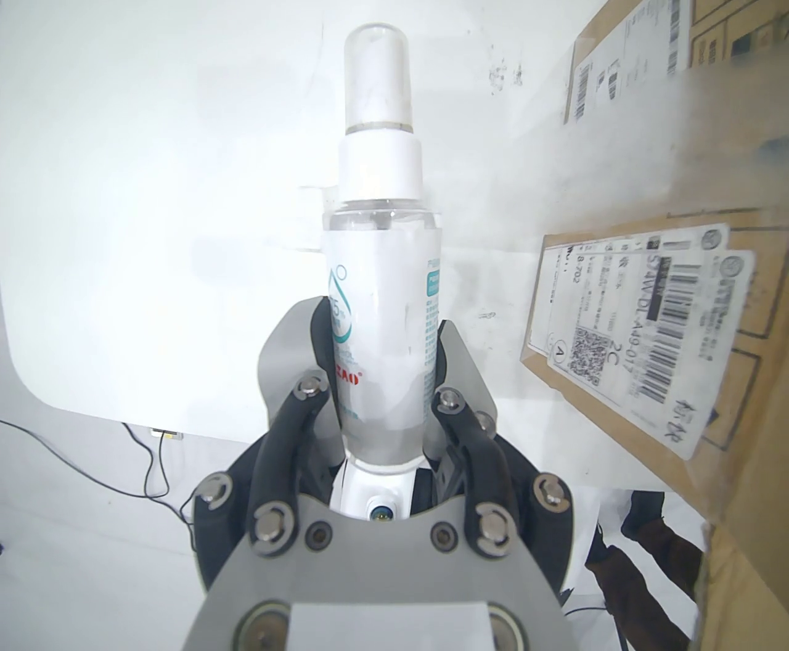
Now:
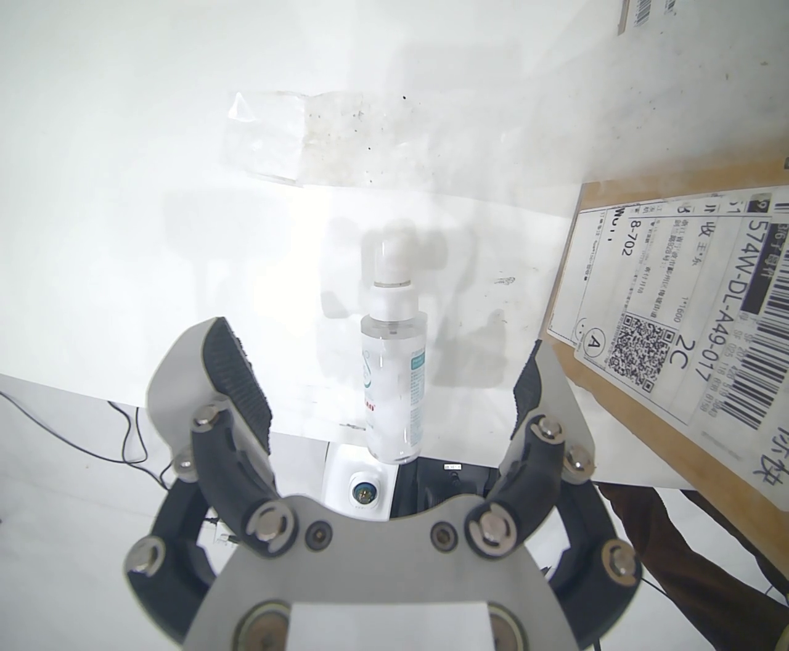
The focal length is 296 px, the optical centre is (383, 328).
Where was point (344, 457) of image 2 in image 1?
[360, 481]
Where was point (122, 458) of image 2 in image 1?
[143, 493]
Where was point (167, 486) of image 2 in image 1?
[187, 519]
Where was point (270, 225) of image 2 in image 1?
[302, 273]
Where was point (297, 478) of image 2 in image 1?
hidden
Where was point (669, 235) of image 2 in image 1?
[601, 267]
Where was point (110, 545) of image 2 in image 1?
[128, 583]
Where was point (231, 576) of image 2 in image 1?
on the gripper
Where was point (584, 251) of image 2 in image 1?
[549, 280]
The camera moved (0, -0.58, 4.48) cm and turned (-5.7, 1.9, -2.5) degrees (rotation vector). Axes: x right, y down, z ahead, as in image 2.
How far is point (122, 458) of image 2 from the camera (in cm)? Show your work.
In image 1: (143, 493)
Lens distortion: too large to triangulate
Estimated depth ~ 97.8 cm
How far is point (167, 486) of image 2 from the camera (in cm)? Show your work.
In image 1: (187, 519)
Lens distortion: too large to triangulate
Estimated depth ~ 101.6 cm
